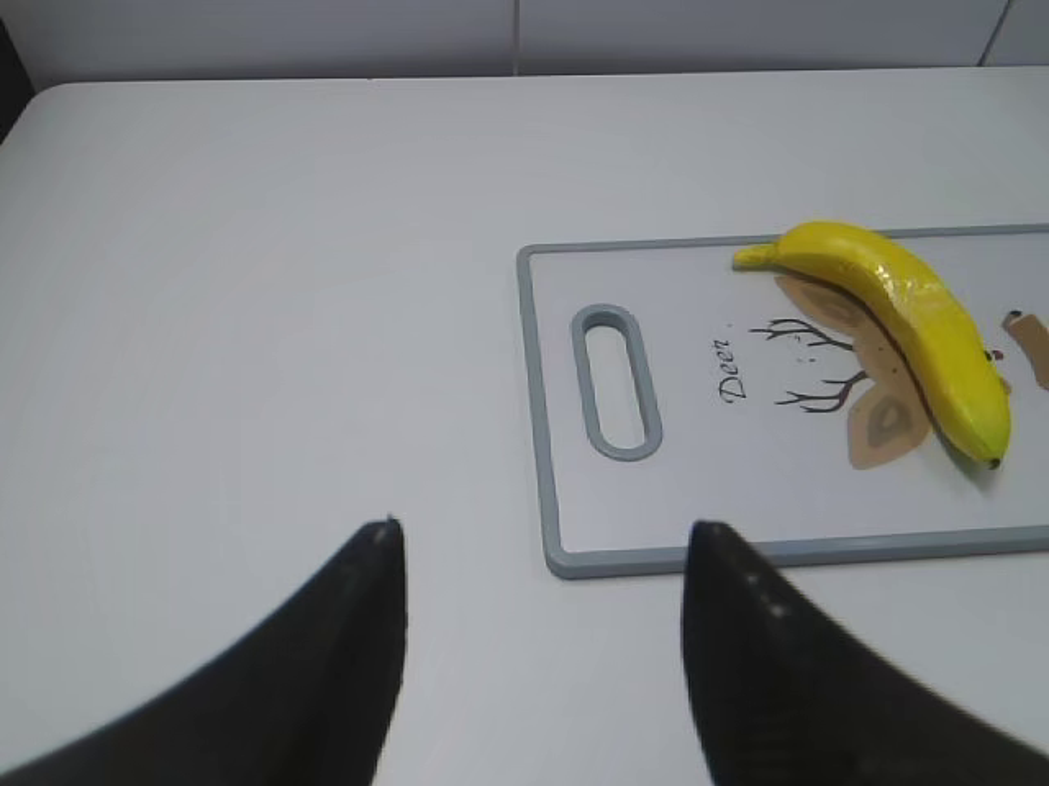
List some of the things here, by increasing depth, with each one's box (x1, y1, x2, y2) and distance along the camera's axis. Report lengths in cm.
1. white cutting board: [520, 228, 1049, 578], 40.9 cm
2. yellow banana: [734, 221, 1011, 467], 43.1 cm

